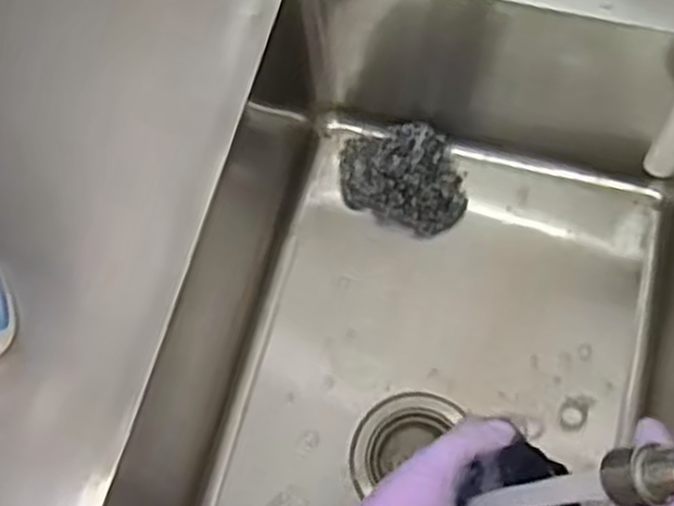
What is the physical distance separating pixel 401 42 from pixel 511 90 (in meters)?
0.128

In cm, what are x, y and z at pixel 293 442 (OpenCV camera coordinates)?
(-3.8, 16.6, 75.5)

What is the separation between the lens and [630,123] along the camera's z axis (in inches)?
34.83

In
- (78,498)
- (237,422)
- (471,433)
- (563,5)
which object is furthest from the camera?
(237,422)

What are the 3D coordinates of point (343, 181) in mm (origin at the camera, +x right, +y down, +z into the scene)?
(6, -69, 830)

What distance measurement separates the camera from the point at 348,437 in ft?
2.482

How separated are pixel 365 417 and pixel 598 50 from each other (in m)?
0.435

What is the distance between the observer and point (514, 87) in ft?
2.917

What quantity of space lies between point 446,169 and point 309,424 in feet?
0.877

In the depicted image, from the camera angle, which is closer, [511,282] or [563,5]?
[563,5]

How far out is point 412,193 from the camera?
0.803 m

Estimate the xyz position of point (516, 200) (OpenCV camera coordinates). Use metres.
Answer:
(0.172, -0.050, 0.823)

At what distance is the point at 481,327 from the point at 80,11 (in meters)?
0.450

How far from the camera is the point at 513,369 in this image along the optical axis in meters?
0.771

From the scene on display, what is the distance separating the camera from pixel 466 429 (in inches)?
18.27

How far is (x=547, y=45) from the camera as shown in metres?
0.868

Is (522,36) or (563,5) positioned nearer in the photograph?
(563,5)

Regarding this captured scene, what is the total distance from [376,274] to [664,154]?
0.278m

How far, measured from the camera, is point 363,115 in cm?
85.6

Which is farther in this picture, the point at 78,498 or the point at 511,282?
the point at 511,282

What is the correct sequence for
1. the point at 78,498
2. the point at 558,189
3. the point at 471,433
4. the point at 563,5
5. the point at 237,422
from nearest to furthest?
1. the point at 471,433
2. the point at 78,498
3. the point at 563,5
4. the point at 237,422
5. the point at 558,189

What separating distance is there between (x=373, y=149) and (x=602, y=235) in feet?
0.759

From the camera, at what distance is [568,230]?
0.811 m
